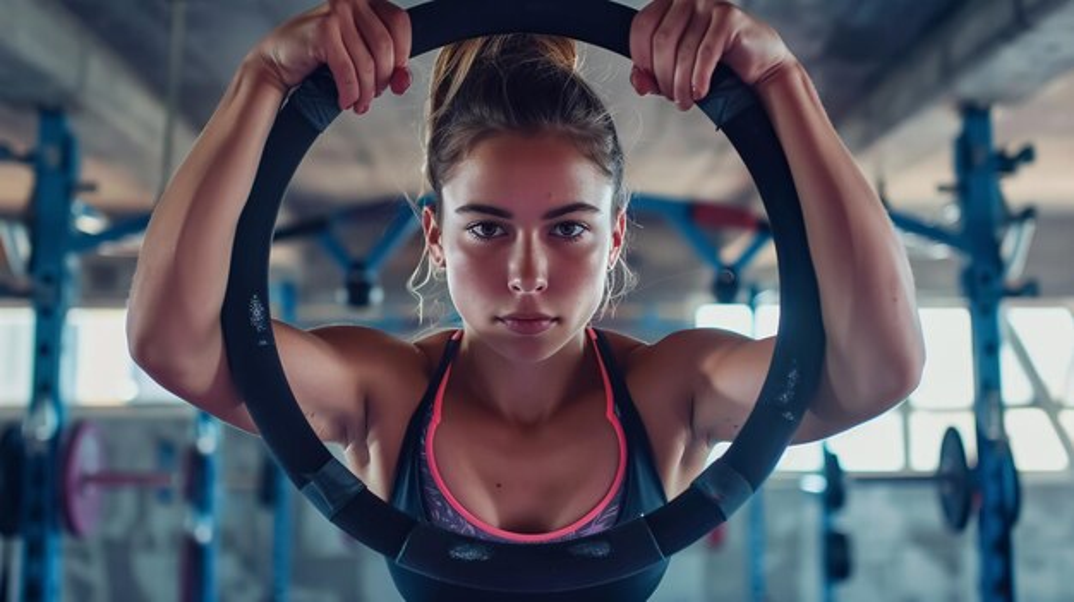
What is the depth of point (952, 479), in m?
3.545
